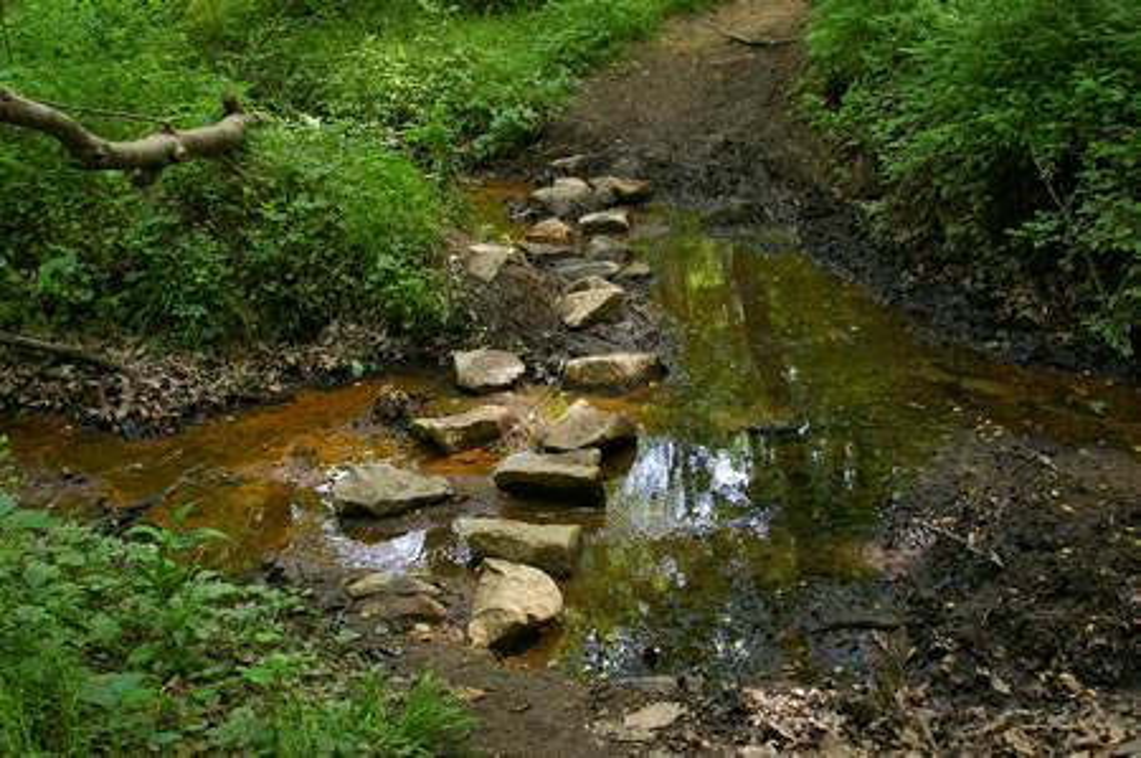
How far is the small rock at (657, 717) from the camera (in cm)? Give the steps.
Opposite edges: (623, 724), (686, 708)
True size ≈ 27.7 cm
Apparent size = sqrt((686 - 623)^2 + (724 - 708)^2) = 65 px
Focal length ≈ 920 px
Depth = focal length * true size / apparent size = 920 * 27.7 / 65 = 392.1 cm
